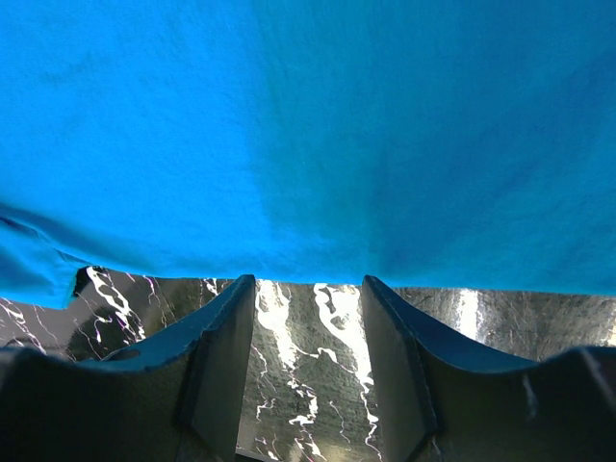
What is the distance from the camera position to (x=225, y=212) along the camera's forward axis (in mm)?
174

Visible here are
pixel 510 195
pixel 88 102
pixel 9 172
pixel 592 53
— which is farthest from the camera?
pixel 9 172

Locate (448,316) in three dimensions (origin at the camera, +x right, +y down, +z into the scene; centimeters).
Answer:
(6.0, 3.6, 16.5)

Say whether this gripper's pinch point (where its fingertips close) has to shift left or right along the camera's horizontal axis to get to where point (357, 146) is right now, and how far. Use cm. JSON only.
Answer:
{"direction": "right", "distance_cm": 1.8}

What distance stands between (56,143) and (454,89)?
0.187 metres

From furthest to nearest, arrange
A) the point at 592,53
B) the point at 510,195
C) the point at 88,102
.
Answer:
the point at 88,102, the point at 510,195, the point at 592,53

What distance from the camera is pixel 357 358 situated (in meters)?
0.204

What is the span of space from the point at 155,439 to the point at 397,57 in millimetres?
114

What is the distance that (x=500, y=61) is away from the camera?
0.343 feet

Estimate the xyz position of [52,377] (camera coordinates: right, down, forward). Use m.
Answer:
(-0.027, 0.015, 0.039)

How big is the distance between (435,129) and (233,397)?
0.103 metres

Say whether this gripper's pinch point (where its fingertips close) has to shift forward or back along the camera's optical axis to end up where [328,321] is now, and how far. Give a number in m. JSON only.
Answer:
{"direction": "forward", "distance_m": 0.047}

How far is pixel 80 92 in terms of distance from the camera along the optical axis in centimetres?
16.3

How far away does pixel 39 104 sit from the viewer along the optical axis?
17.5 centimetres

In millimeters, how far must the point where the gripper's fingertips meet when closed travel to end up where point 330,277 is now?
25

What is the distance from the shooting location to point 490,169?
122 millimetres

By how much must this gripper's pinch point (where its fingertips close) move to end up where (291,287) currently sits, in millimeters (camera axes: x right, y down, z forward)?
(-9, 7, 42)

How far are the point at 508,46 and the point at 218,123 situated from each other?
0.102 m

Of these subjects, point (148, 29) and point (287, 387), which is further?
point (287, 387)

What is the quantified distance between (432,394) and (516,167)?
0.085 m

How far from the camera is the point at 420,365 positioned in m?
0.073

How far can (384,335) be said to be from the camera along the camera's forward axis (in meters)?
0.107

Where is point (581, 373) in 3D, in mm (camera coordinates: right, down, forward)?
(25, 13, 34)

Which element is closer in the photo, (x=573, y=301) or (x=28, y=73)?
(x=573, y=301)

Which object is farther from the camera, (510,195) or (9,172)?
(9,172)

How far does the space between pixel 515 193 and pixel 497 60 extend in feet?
0.141

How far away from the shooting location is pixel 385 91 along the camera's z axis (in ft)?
0.394
